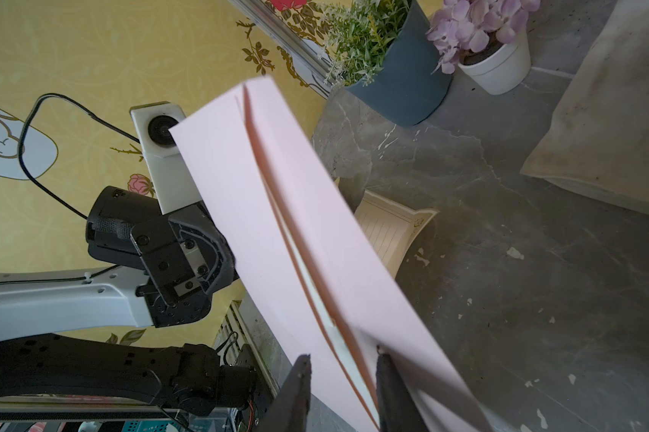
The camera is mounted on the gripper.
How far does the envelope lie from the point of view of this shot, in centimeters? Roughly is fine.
10

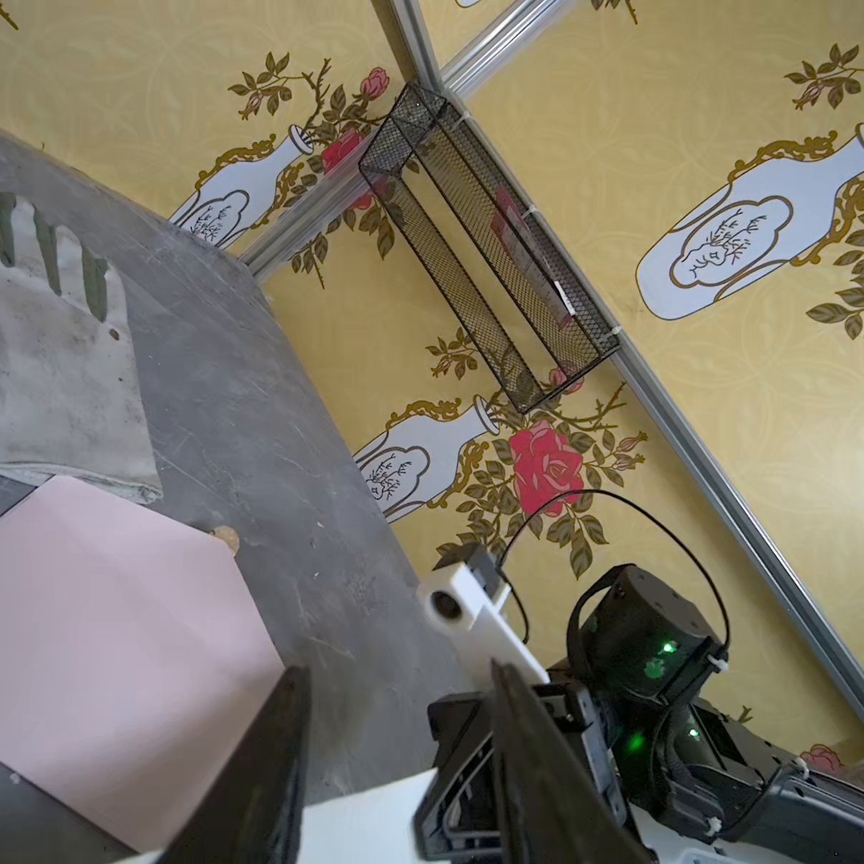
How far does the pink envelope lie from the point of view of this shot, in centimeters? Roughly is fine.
26

